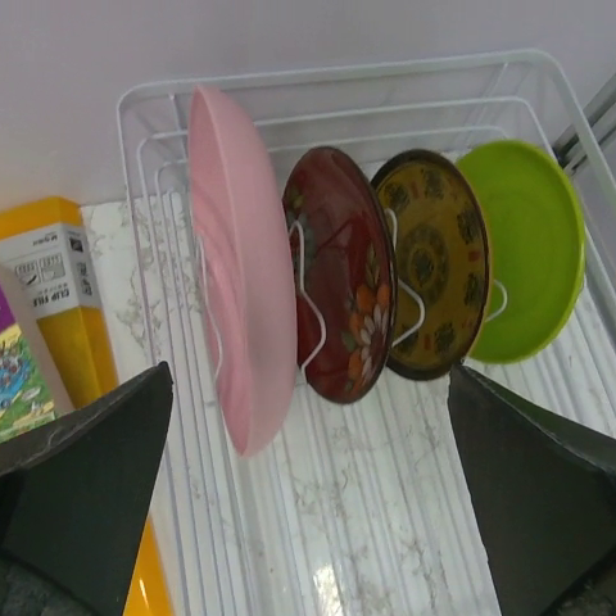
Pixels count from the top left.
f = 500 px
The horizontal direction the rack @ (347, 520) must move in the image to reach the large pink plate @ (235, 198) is left.
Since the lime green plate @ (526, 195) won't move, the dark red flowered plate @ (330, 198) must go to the right in the image to meet it.
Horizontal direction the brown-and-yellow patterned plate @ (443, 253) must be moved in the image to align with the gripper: left.
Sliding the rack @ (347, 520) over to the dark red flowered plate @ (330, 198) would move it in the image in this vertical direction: up.
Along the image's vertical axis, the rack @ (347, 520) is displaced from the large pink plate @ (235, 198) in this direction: down.
